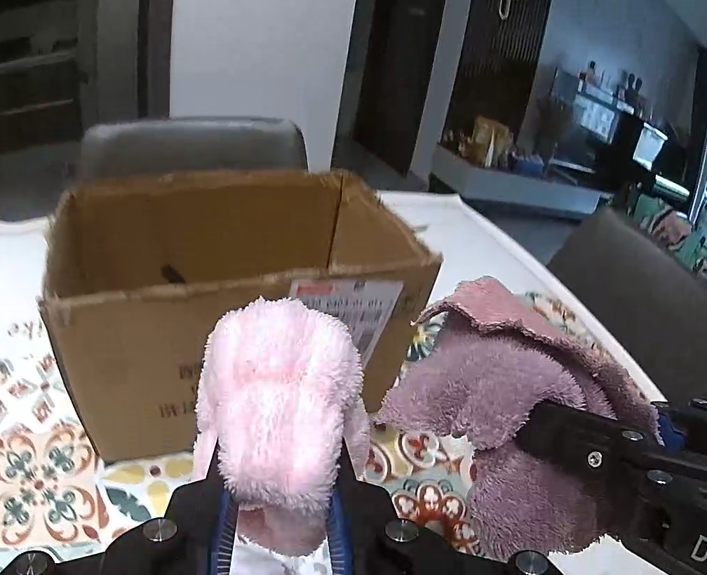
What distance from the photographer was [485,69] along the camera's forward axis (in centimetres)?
240.5

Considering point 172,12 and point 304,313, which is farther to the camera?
point 172,12

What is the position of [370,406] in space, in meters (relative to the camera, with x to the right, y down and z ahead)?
(0.015, 0.095, 0.337)

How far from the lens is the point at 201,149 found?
0.615m

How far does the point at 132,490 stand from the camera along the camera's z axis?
24.2cm

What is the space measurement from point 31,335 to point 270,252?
0.813 feet

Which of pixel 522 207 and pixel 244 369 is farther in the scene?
pixel 522 207

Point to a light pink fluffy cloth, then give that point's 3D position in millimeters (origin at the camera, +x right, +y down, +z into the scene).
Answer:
[276, 404], at (-17, 26, 94)

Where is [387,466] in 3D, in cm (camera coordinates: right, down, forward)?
(2.9, 13.5, 31.0)

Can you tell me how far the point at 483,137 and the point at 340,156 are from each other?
3.869 ft

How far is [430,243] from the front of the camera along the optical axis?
63.1 cm

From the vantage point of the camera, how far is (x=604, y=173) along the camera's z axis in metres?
3.255

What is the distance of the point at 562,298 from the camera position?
59.2 cm

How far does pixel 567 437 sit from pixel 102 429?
253mm

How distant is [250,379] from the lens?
9.7 cm

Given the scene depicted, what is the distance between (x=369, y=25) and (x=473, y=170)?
1807mm

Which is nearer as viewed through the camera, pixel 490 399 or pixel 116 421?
pixel 490 399

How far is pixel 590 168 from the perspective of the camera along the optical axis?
321.0 cm
